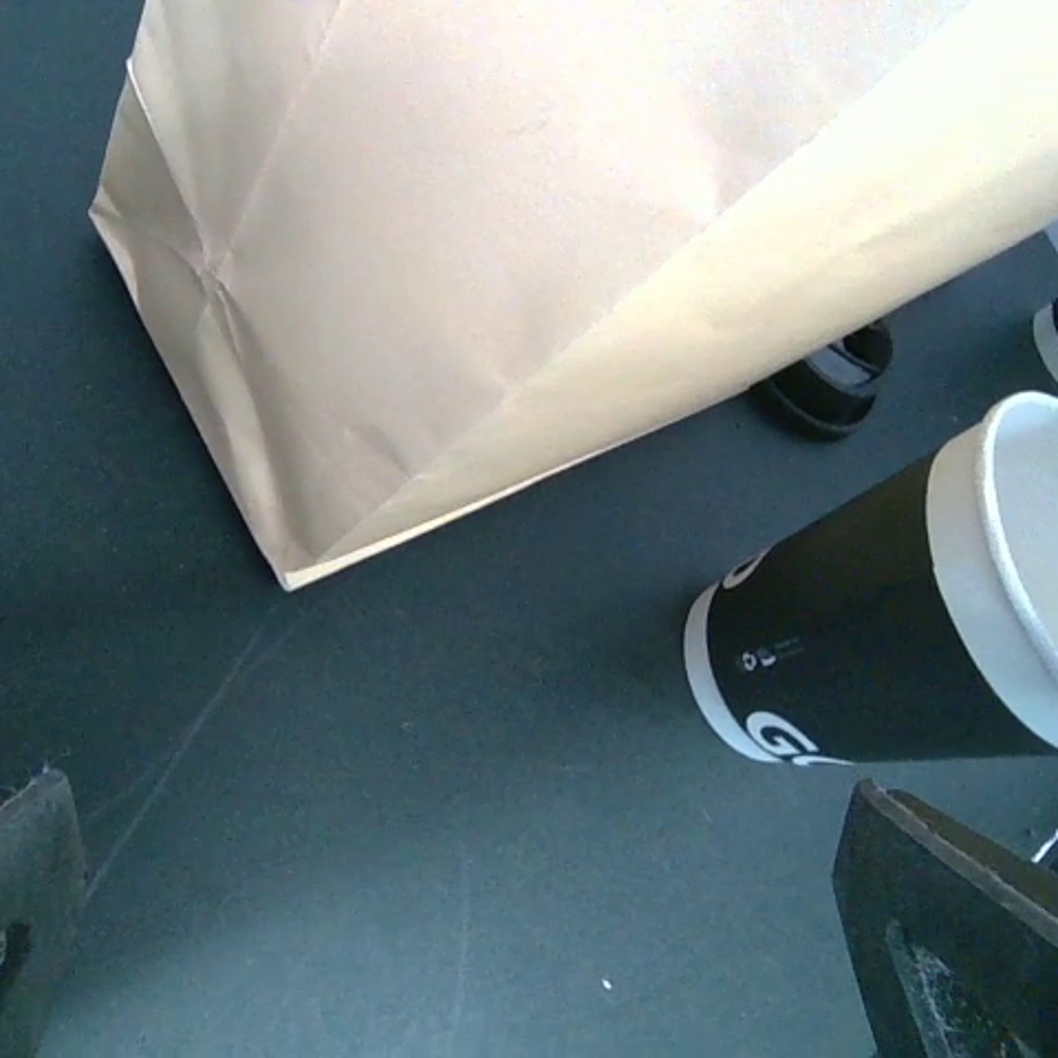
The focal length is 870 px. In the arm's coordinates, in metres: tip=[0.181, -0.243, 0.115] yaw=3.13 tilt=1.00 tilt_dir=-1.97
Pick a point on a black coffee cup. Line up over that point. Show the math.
Black coffee cup: at (918, 607)
Going straight down, the gripper lands at: (204, 883)
Gap right in the picture ≈ 0.129 m
Gap up in the picture ≈ 0.059 m
Picture right, in the arm's axes = (cos(yaw), sin(yaw)) = (cos(3.13), sin(3.13)) = (-1.000, 0.012)
Picture up, in the arm's axes = (-sin(yaw), cos(yaw)) = (-0.012, -1.000)
Move = gap right * picture right + gap up * picture up = 0.129 * (-1.000, 0.012) + 0.059 * (-0.012, -1.000) = (-0.130, -0.057) m
Goal = tip + move = (0.181, -0.243) + (-0.130, -0.057) = (0.051, -0.300) m
Distance to move = sqrt((-0.130)^2 + (-0.057)^2) = 0.142 m
Lined up to begin with (within 0.02 m)? 0.142 >= 0.02, so no
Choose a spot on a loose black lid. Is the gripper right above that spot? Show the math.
Loose black lid: at (829, 386)
Going straight down, the gripper lands at: (204, 883)
Gap right in the picture ≈ 0.205 m
Gap up in the picture ≈ 0.182 m
Picture right, in the arm's axes = (cos(yaw), sin(yaw)) = (cos(3.13), sin(3.13)) = (-1.000, 0.012)
Picture up, in the arm's axes = (-sin(yaw), cos(yaw)) = (-0.012, -1.000)
Move = gap right * picture right + gap up * picture up = 0.205 * (-1.000, 0.012) + 0.182 * (-0.012, -1.000) = (-0.207, -0.180) m
Goal = tip + move = (0.181, -0.243) + (-0.207, -0.180) = (-0.026, -0.423) m
Distance to move = sqrt((-0.207)^2 + (-0.180)^2) = 0.274 m
Lined up (within 0.02 m)? 0.274 >= 0.02, so no
